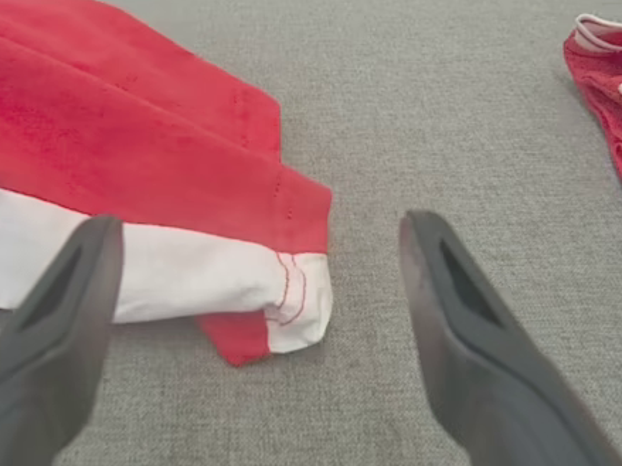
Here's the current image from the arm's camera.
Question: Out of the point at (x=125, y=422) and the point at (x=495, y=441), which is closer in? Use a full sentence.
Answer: Between the point at (x=125, y=422) and the point at (x=495, y=441), the one closer to the camera is the point at (x=495, y=441).

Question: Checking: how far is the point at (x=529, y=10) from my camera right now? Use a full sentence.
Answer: Along the camera's viewing axis, the point at (x=529, y=10) is 40.3 cm out.

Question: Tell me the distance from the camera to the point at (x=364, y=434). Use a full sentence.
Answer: From the viewpoint of this photo, the point at (x=364, y=434) is 18.5 cm away.

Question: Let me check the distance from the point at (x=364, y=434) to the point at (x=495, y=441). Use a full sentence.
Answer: A string stretched from the point at (x=364, y=434) to the point at (x=495, y=441) would measure 10.8 cm.

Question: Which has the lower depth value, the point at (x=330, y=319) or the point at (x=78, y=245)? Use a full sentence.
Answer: Looking at the point at (x=330, y=319) and the point at (x=78, y=245), the camera sits closer to the point at (x=78, y=245).

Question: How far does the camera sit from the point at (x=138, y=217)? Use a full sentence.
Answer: From the look of it, the point at (x=138, y=217) is 20.8 cm from the camera.

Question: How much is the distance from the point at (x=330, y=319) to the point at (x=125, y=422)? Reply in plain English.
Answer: Straight-line distance, the point at (x=330, y=319) to the point at (x=125, y=422): 6.6 cm.

